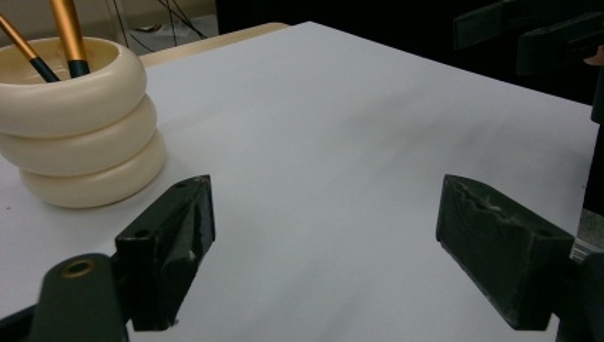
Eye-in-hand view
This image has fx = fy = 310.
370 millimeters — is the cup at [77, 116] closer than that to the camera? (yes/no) yes
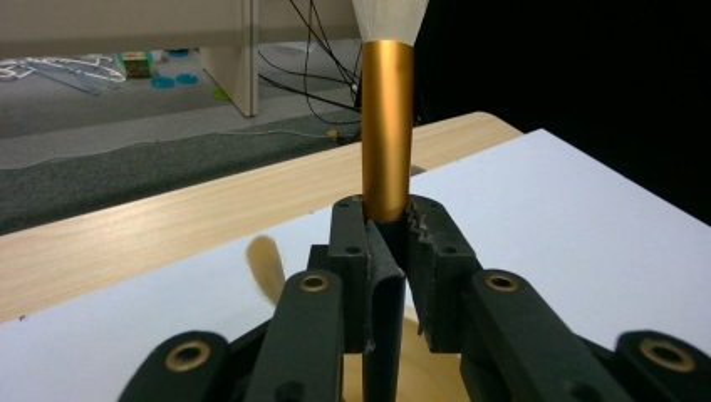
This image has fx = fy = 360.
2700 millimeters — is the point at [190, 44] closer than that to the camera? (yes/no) yes
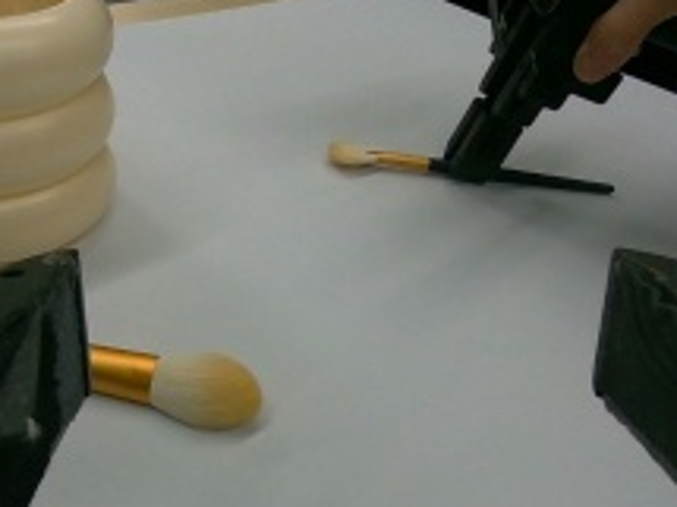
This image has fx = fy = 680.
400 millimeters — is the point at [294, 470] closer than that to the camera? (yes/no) yes
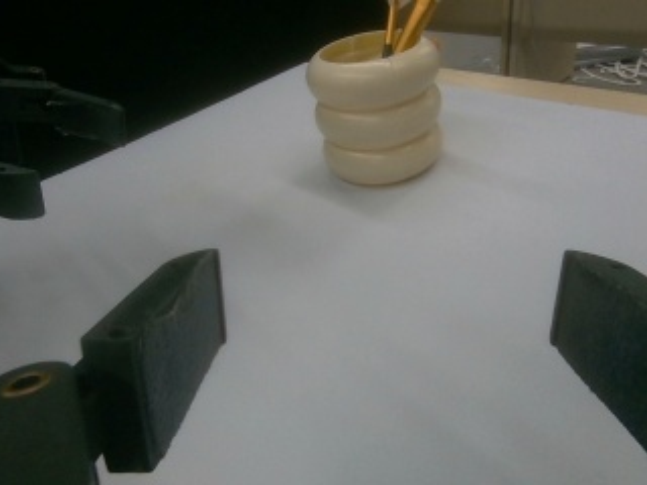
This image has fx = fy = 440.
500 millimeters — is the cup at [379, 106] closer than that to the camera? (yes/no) yes
